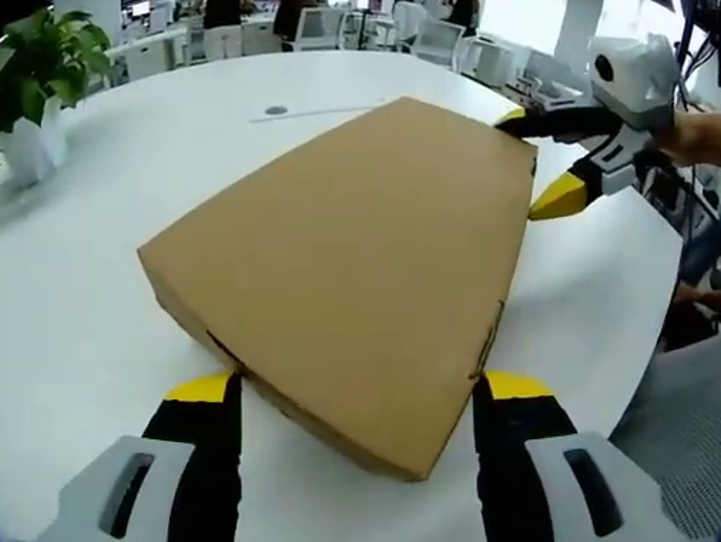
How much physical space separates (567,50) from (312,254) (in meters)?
5.393

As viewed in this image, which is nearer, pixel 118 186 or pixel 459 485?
pixel 459 485

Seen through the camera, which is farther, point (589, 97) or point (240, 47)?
point (240, 47)

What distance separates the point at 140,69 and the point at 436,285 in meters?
3.165

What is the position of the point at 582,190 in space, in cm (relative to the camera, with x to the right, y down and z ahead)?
(15.5, -5.2, 16.2)

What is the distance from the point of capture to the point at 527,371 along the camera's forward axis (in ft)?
0.650

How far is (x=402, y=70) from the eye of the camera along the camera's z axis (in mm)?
727

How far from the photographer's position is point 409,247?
13.1cm

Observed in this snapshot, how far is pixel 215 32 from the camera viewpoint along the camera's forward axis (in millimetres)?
1737

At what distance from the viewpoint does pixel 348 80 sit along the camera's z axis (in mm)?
592

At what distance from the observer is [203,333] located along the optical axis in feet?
0.349

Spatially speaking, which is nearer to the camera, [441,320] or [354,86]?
[441,320]

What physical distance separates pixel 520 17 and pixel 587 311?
5674 millimetres

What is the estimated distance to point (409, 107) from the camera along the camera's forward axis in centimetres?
25.5

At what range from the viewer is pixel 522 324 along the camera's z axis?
0.740ft

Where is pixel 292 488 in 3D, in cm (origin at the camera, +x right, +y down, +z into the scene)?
(-3.8, 12.6, 13.7)

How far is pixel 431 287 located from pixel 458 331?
2.2 centimetres

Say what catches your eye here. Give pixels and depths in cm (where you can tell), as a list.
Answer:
- shoe box [356, 267]: 12.1 cm
- round white table [64, 331]
- potted plant [20, 82]
